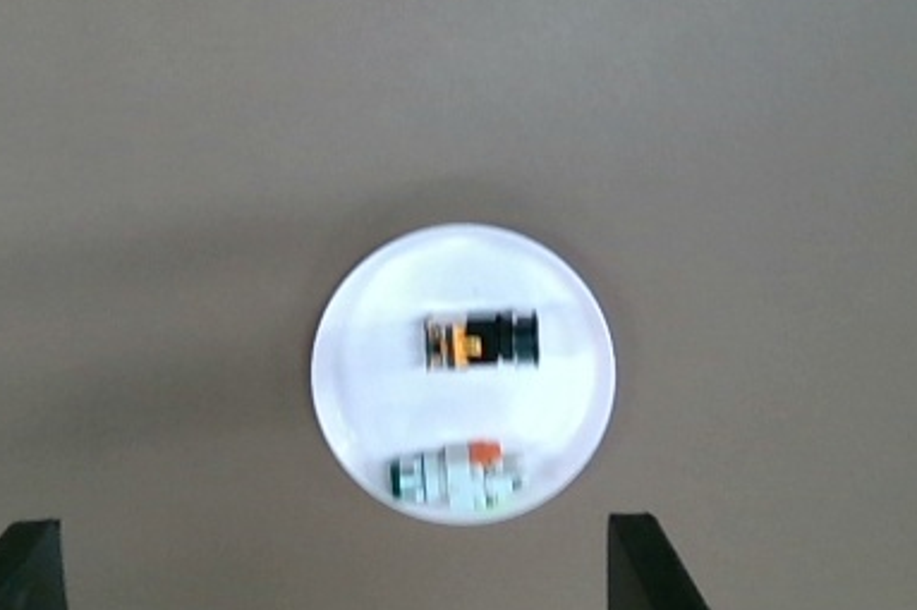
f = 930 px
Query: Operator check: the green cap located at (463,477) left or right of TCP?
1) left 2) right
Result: 2)
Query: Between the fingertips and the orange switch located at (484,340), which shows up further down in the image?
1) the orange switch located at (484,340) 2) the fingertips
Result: 2)
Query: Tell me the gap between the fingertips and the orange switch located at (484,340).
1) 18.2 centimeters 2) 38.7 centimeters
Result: 2)
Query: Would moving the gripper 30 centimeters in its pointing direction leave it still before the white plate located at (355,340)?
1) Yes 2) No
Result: 1)
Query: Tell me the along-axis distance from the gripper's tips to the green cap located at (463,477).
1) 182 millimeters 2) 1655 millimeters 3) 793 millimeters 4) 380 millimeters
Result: 4)
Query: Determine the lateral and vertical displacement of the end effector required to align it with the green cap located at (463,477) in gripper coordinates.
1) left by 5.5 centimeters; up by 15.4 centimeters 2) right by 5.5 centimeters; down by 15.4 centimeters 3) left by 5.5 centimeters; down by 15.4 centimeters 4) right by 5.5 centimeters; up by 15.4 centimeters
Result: 2)
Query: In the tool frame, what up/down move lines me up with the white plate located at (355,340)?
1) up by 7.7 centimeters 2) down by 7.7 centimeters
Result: 2)
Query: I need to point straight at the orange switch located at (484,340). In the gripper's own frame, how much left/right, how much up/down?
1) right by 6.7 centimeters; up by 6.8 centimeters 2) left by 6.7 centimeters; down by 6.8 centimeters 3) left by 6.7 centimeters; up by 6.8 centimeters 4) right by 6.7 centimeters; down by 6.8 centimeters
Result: 4)
